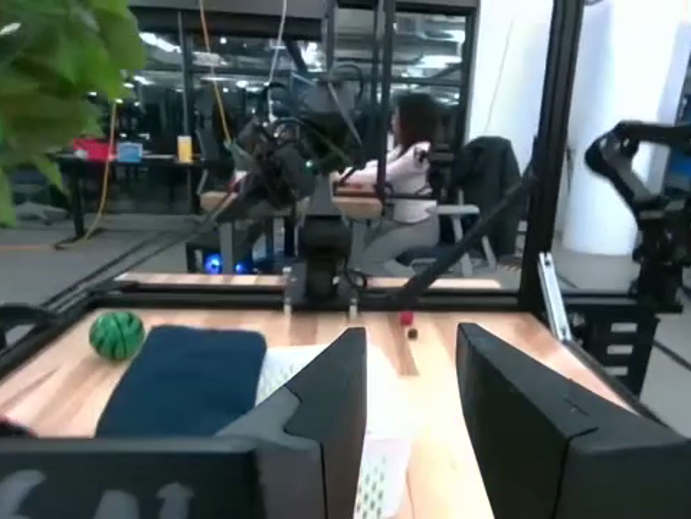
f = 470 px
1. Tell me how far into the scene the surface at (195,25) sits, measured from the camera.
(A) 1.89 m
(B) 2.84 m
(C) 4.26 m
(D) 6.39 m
C
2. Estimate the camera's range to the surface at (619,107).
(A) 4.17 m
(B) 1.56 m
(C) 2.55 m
A
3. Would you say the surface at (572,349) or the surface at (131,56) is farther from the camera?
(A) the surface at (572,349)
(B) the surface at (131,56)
A
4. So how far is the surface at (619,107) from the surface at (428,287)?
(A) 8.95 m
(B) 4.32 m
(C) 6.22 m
B
